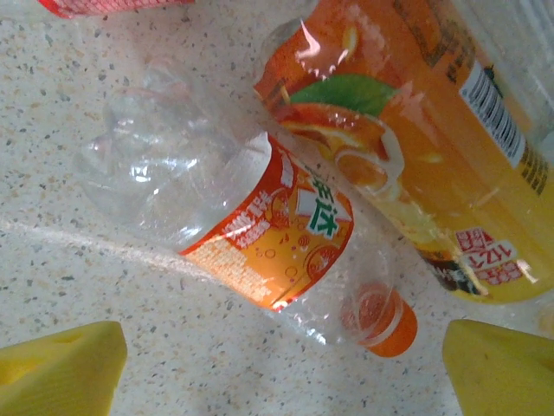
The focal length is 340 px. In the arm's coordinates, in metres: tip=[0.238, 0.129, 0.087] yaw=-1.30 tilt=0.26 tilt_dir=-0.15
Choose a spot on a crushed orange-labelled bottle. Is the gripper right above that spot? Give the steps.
Crushed orange-labelled bottle: at (269, 251)
Where the gripper would land: (274, 293)
Gap right in the image ≈ -0.002 m
Gap up in the image ≈ 0.017 m
Image right, in the arm's axes = (cos(yaw), sin(yaw)) = (cos(-1.30), sin(-1.30)) = (0.267, -0.964)
Image up, in the arm's axes = (-sin(yaw), cos(yaw)) = (0.964, 0.267)
Move = gap right × image right + gap up × image up = -0.002 × (0.267, -0.964) + 0.017 × (0.964, 0.267) = (0.016, 0.006) m
New position = tip + move = (0.238, 0.129) + (0.016, 0.006) = (0.254, 0.135) m
Length of the move = √(0.016² + 0.006²) = 0.017 m
Lined up (within 0.02 m)? 0.017 < 0.02, so yes
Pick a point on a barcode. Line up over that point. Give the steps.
Barcode: at (493, 104)
Where the gripper would land: (274, 293)
Gap right in the image ≈ 0.070 m
Gap up in the image ≈ 0.062 m
Image right, in the arm's axes = (cos(yaw), sin(yaw)) = (cos(-1.30), sin(-1.30)) = (0.267, -0.964)
Image up, in the arm's axes = (-sin(yaw), cos(yaw)) = (0.964, 0.267)
Move = gap right × image right + gap up × image up = 0.070 × (0.267, -0.964) + 0.062 × (0.964, 0.267) = (0.078, -0.051) m
New position = tip + move = (0.238, 0.129) + (0.078, -0.051) = (0.316, 0.078) m
Length of the move = √(0.078² + (-0.051)²) = 0.093 m
Lined up to begin with (within 0.02 m)? 0.093 ≥ 0.02, so no
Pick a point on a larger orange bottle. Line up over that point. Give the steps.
Larger orange bottle: at (407, 147)
Where the gripper would land: (274, 293)
Gap right in the image ≈ 0.041 m
Gap up in the image ≈ 0.050 m
Image right, in the arm's axes = (cos(yaw), sin(yaw)) = (cos(-1.30), sin(-1.30)) = (0.267, -0.964)
Image up, in the arm's axes = (-sin(yaw), cos(yaw)) = (0.964, 0.267)
Move = gap right × image right + gap up × image up = 0.041 × (0.267, -0.964) + 0.050 × (0.964, 0.267) = (0.059, -0.026) m
New position = tip + move = (0.238, 0.129) + (0.059, -0.026) = (0.297, 0.103) m
Length of the move = √(0.059² + (-0.026)²) = 0.064 m
Lined up to begin with (within 0.02 m)? 0.064 ≥ 0.02, so no
